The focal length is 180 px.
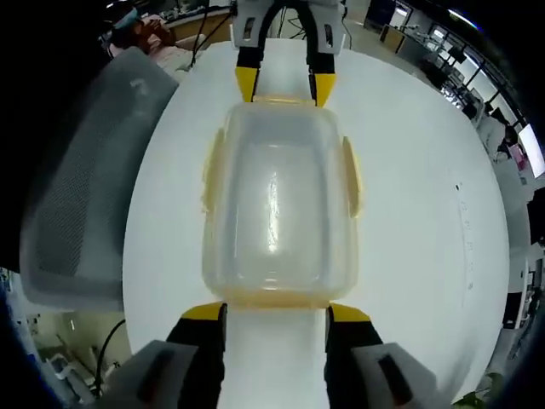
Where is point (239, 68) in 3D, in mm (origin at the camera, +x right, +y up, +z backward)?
(-32, 143, -122)

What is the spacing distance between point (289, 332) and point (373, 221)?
0.530 feet

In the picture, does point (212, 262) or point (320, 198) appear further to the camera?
point (320, 198)

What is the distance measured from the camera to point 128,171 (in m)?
0.24

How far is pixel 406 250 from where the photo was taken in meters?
0.19

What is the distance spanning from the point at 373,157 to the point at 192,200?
9.91 inches

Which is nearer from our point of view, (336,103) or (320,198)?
(320,198)

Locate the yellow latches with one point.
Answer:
(350, 175)

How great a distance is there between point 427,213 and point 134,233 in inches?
16.70

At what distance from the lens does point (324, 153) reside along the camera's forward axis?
216mm

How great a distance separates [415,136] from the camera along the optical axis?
243 mm

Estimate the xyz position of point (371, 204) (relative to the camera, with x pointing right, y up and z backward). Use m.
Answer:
(0.124, 0.019, -0.202)

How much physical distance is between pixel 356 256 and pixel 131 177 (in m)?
0.39

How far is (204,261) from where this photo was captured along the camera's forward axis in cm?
17.9

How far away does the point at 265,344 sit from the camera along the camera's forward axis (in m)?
0.16

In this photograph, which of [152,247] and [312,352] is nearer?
[312,352]

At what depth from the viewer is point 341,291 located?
0.17 metres

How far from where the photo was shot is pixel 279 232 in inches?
7.47
